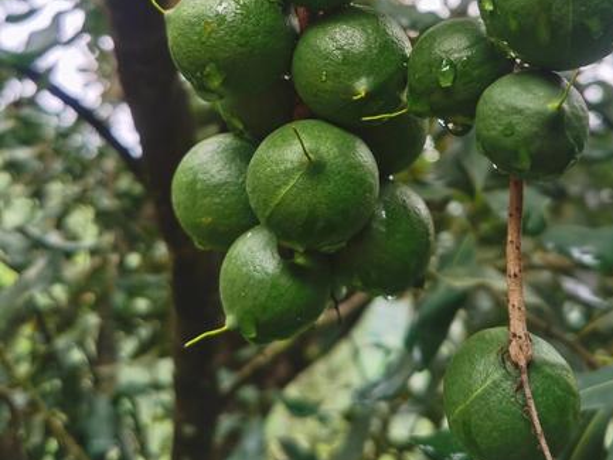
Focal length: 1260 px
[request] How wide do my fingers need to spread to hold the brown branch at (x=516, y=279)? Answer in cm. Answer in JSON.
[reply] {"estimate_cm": 0.3}
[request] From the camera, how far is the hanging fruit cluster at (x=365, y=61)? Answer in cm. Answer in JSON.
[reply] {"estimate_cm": 30.4}
